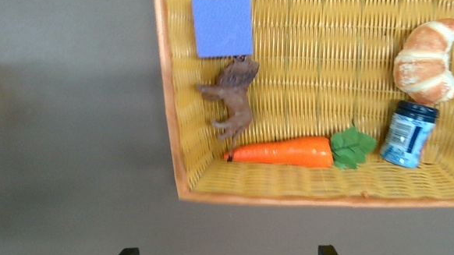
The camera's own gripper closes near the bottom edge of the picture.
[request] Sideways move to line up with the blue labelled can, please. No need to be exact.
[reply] Right by 20 cm
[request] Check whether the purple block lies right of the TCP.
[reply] No
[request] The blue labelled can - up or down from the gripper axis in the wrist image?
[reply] Up
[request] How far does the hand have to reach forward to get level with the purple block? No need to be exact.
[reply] 17 cm
